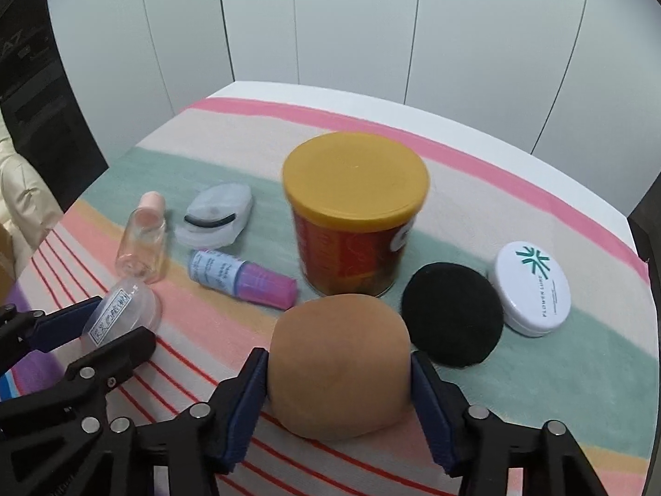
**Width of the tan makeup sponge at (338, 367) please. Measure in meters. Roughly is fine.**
I'd estimate 0.06m.

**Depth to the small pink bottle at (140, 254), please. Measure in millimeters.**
It's 139mm away.

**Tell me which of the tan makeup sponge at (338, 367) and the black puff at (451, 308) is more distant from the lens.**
That's the black puff.

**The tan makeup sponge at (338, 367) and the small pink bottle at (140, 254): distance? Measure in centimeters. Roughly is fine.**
Estimated: 13cm.

